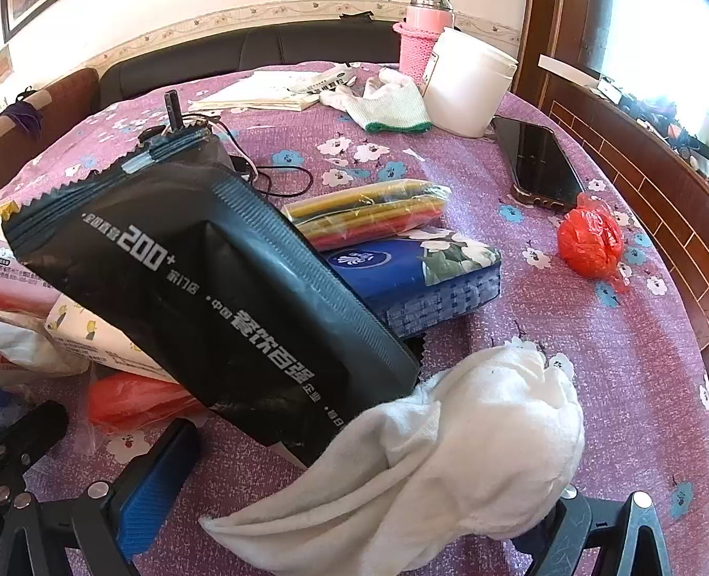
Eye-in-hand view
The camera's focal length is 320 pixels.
In the real scene, point (494, 337) and point (239, 269) are separated by 11 cm, point to point.
Of point (494, 337) and point (239, 269), the one farther from the camera is point (494, 337).
The direct distance between point (535, 361) and point (358, 64) works out to 61 cm.
